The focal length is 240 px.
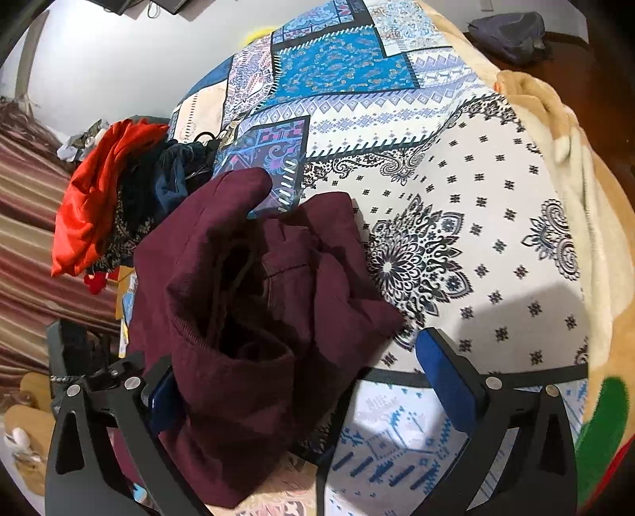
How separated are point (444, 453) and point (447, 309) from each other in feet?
0.225

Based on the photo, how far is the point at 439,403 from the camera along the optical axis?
3.22 inches

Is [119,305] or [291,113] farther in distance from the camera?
[119,305]

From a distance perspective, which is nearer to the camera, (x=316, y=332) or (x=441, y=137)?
(x=316, y=332)

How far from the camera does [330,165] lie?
0.788ft

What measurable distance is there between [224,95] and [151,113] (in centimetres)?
131.3

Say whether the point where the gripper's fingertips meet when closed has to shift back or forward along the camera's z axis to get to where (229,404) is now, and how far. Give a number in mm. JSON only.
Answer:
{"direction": "back", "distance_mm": 54}

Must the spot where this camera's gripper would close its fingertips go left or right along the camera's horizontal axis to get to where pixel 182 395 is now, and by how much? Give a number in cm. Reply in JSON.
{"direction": "left", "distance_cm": 4.8}

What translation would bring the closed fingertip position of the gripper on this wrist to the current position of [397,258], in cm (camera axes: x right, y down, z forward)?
(5.1, -3.9, 1.0)

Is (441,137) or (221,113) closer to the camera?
(441,137)

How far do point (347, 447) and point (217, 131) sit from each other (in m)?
0.596

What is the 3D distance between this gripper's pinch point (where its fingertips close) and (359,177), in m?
0.155

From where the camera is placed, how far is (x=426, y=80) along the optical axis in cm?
22.6

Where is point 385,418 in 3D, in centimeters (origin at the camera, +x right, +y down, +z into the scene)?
(3.5, 7.1, 9.2)

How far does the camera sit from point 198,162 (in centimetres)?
35.9

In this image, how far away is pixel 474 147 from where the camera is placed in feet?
0.404

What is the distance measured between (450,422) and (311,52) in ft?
1.850

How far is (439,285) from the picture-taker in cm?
11.1

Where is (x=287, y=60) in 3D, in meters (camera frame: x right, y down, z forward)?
(-0.047, -0.420, 0.378)

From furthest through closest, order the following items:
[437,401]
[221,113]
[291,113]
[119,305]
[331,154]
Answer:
[119,305] → [221,113] → [291,113] → [331,154] → [437,401]

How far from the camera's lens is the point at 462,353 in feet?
0.289

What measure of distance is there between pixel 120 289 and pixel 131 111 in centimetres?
135.1

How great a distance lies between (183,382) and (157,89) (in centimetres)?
177.5

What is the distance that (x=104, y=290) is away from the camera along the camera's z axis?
50.30 inches

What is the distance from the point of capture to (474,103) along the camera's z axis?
136mm

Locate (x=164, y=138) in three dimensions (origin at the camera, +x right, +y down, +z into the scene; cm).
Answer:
(-26.7, -22.9, 34.9)

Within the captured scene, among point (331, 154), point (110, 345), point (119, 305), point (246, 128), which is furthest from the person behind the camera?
point (110, 345)
